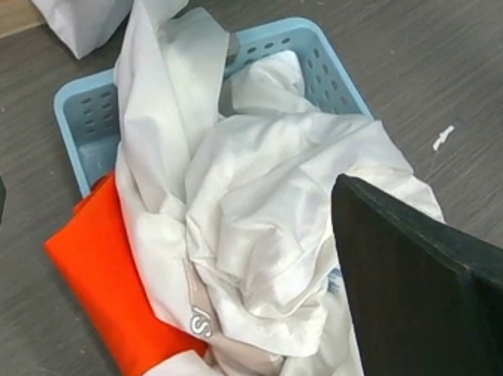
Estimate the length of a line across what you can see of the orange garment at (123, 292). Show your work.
True span: about 9.9 cm
Edge pixels: (76, 207), (161, 362)
Apparent span = sqrt((161 - 76)^2 + (362 - 207)^2) = 177 px
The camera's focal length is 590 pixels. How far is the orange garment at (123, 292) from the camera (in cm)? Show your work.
Depth = focal length * true span / apparent span = 590 * 9.9 / 177 = 33.0 cm
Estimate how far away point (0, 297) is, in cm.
42.3
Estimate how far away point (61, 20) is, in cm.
48.5
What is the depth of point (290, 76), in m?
0.463
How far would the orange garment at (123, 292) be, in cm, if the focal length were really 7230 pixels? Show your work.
Depth = focal length * true span / apparent span = 7230 * 9.9 / 177 = 404.4 cm
